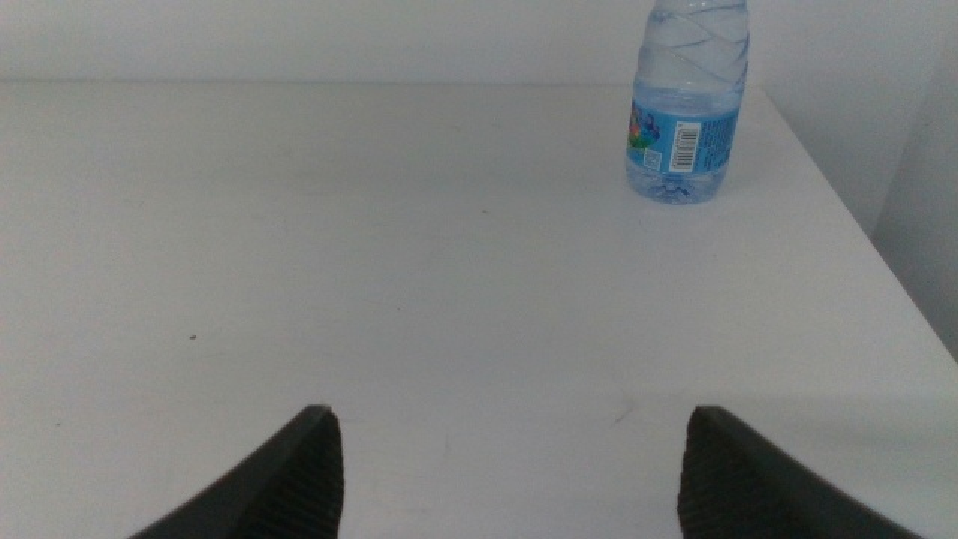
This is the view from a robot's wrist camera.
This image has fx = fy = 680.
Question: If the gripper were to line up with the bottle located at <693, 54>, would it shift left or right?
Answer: Right

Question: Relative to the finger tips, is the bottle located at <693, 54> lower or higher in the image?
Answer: Higher

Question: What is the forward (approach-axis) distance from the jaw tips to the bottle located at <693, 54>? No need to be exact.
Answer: Approximately 31 centimeters

